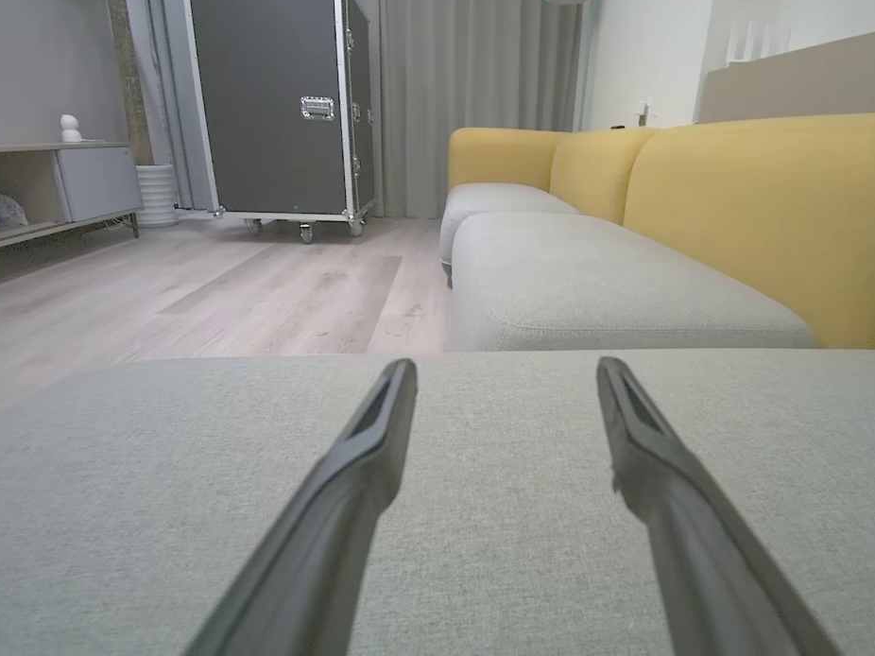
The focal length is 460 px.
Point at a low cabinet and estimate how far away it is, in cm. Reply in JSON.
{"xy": [2, 198], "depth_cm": 178.3}
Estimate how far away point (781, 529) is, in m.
0.250
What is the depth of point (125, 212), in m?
2.283
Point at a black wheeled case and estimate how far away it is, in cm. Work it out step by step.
Position in the image: (278, 97)
Edge pixels: (204, 110), (357, 104)
Apparent span = sqrt((357 - 204)^2 + (110 - 104)^2) = 153 px
Actual span: about 72.8 cm
Distance = focal length * actual span / apparent span = 460 * 72.8 / 153 = 218.9 cm
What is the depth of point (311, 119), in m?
2.262
